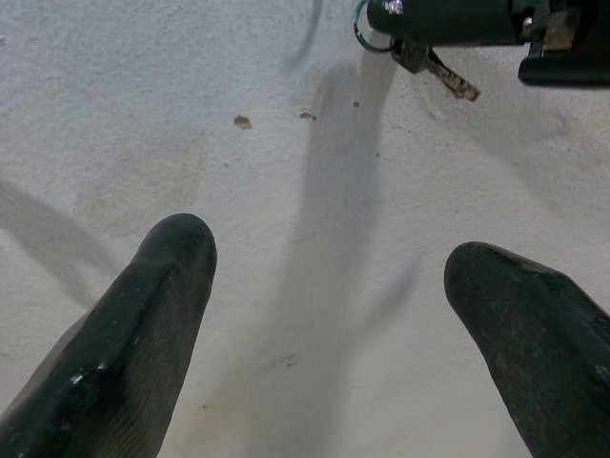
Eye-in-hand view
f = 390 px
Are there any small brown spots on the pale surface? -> Yes, a few.
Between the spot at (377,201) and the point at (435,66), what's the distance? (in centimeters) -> 8.5
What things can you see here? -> I can see two dark gripper fingers, a dark object with a thin wire loop and a small metal piece at the top right, and a pale surface with shadows and brown specks.
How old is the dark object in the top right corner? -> I can't tell its age from a photo.
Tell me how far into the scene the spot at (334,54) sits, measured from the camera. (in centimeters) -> 19.3
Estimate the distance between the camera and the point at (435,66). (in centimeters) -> 19.4
